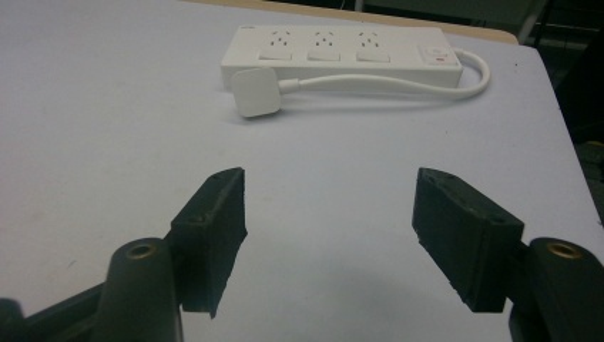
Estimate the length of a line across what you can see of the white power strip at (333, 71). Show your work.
Physical size ~ 25.1 cm
Endpoints: (222, 71), (487, 71)
Size in pixels = 487 - 222 = 265 px
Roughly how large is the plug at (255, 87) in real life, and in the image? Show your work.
Physical size ~ 3.6 cm
Endpoints: (252, 68), (260, 115)
Size in pixels = sqrt((260 - 252)**2 + (115 - 68)**2) = 48 px
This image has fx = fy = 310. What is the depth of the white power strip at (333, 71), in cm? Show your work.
Distance = focal length * physical size / size in pixels = 310 * 25.1 / 265 = 29.4 cm
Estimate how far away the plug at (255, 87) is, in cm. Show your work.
Distance = focal length * physical size / size in pixels = 310 * 3.6 / 48 = 23.2 cm
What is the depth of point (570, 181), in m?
0.21
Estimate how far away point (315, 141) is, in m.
0.24
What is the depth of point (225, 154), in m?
0.23
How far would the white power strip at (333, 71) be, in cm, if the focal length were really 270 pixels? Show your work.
Distance = focal length * physical size / size in pixels = 270 * 25.1 / 265 = 25.6 cm
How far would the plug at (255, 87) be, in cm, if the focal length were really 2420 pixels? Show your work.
Distance = focal length * physical size / size in pixels = 2420 * 3.6 / 48 = 181.5 cm
